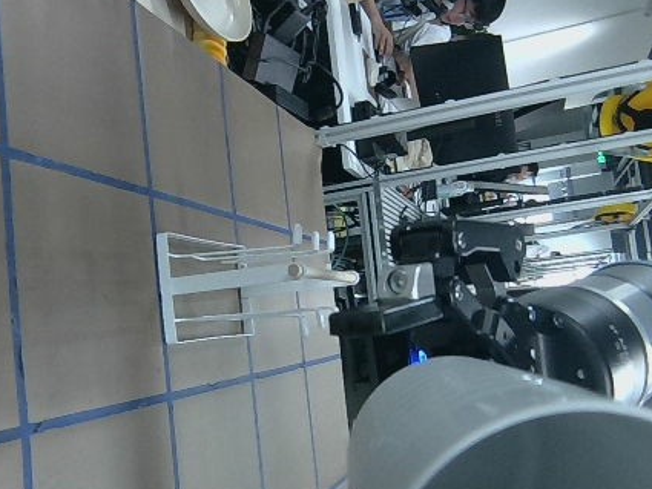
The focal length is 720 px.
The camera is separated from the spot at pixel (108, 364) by 692mm.
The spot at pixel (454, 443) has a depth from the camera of 131mm.
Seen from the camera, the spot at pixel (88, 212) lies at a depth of 698mm.
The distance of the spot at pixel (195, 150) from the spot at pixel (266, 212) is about 230mm.
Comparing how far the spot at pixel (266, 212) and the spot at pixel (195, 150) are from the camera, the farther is the spot at pixel (266, 212).
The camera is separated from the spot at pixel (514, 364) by 272mm.
